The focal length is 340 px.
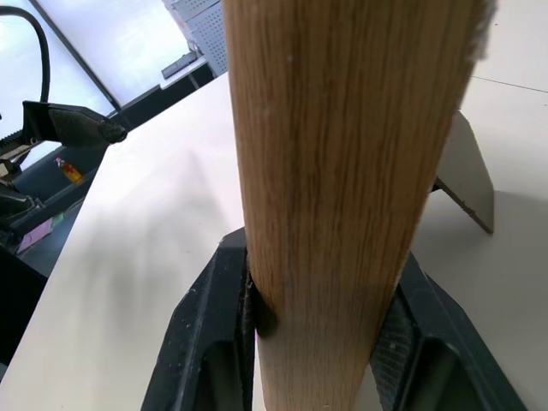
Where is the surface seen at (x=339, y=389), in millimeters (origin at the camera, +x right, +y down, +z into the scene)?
(18, 47, 85)

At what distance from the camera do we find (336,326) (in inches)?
2.67

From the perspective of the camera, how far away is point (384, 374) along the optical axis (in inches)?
2.78

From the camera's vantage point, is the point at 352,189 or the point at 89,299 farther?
the point at 89,299

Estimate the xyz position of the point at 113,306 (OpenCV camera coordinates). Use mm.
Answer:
(-124, 81, 265)

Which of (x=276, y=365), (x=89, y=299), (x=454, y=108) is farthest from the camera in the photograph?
(x=89, y=299)

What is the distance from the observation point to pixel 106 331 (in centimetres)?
24.8

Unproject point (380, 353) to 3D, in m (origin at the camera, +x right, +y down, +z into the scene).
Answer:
(0.024, 0.032, 0.072)

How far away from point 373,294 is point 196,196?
289 millimetres

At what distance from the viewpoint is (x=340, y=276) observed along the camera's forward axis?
0.195 ft

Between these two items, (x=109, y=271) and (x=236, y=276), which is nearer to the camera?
(x=236, y=276)

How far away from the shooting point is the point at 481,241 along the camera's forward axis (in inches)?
5.91

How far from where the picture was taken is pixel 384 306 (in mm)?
64

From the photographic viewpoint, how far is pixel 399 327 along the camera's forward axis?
6.1 cm

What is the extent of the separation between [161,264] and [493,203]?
23.5 centimetres

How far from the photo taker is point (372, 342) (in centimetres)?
7.2

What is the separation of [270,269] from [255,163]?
20 millimetres

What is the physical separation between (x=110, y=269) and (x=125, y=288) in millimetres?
47

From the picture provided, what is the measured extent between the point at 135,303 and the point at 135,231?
0.353 feet

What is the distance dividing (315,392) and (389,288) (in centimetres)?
4.4

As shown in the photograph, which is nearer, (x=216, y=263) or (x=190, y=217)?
(x=216, y=263)

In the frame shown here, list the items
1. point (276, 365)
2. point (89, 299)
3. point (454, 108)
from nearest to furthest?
point (454, 108)
point (276, 365)
point (89, 299)

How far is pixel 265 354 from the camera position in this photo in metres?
0.079
